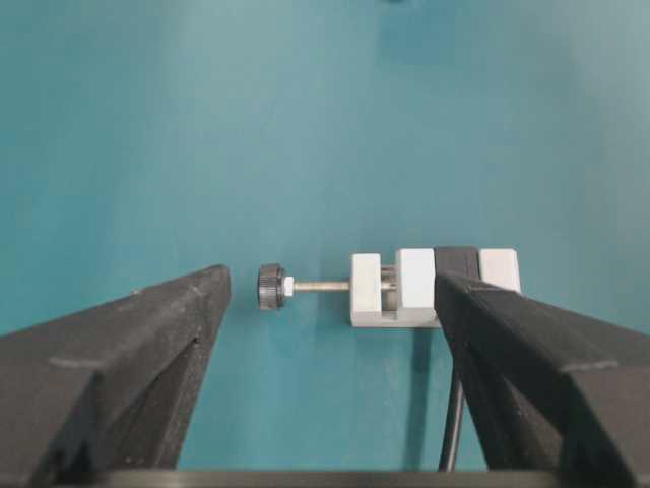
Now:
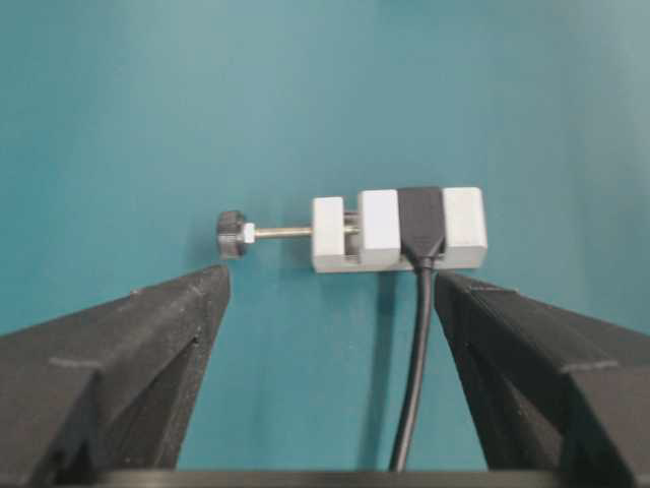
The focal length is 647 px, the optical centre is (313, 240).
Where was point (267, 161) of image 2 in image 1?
[306, 216]
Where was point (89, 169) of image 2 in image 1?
[134, 220]
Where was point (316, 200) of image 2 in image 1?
[354, 256]
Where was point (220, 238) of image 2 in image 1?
[261, 291]
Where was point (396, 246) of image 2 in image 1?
[432, 304]
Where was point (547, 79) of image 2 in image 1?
[580, 143]
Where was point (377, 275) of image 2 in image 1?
[412, 331]
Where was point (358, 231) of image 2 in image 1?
[394, 287]
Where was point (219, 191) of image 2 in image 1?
[259, 245]
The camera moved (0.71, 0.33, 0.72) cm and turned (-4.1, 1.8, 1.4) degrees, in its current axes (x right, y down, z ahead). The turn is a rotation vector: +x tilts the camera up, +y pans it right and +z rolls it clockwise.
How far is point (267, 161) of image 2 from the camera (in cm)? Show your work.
Same point in image 1: (306, 216)
Lens distortion: small
Without the rotation = (306, 216) rotated by (4.1, -1.8, -1.4) degrees = (284, 170)
Parallax in x = 284 - 267 = 17 px
Pixels from centre = 284 - 313 = -29 px
Depth = (focal length * move right - pixels from centre * move ahead) / parallax = (647 * 0.71 - (-29) * 0.72) / 17 = (459.37 - (-20.88)) / 17 = 480.25 / 17 = 28.2 cm
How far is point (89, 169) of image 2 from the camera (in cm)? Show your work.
Same point in image 1: (134, 220)
Lens distortion: small
Without the rotation = (134, 220) rotated by (4.1, -1.8, -1.4) degrees = (110, 178)
Parallax in x = 110 - 89 = 21 px
Pixels from centre = 110 - 313 = -203 px
Depth = (focal length * move right - pixels from centre * move ahead) / parallax = (647 * 0.71 - (-203) * 0.72) / 21 = (459.37 - (-146.16)) / 21 = 605.53 / 21 = 28.8 cm
